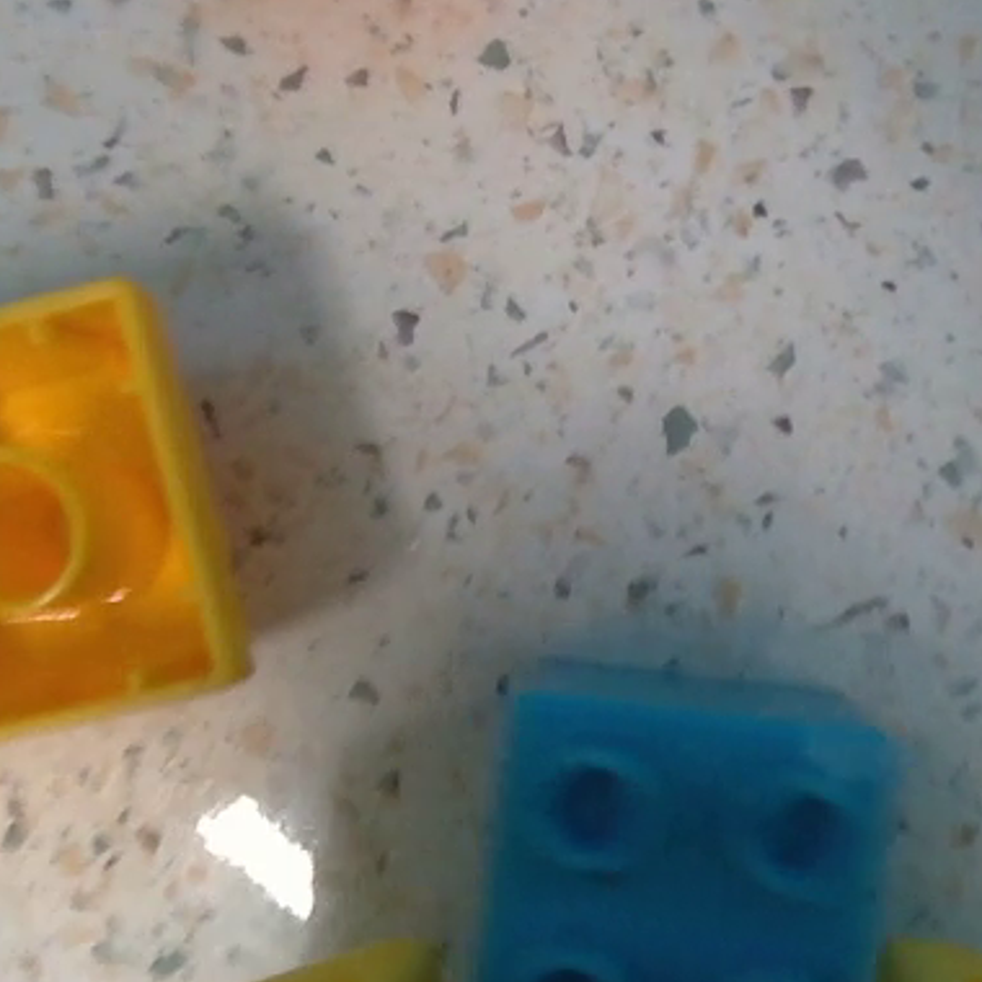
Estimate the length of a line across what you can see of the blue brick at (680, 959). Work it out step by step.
True span ≈ 3.2 cm
Endpoints: (485, 939), (868, 979)
Span in the image = √((868 − 485)² + (979 − 939)²) = 385 px
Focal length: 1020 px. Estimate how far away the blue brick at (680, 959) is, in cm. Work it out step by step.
Depth = focal length × true span / span in the image = 1020 × 3.2 / 385 = 8.5 cm
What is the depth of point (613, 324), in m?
0.096
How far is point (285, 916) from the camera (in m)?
0.102
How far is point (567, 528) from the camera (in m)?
0.098
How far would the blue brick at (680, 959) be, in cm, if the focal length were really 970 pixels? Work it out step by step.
Depth = focal length × true span / span in the image = 970 × 3.2 / 385 = 8.1 cm
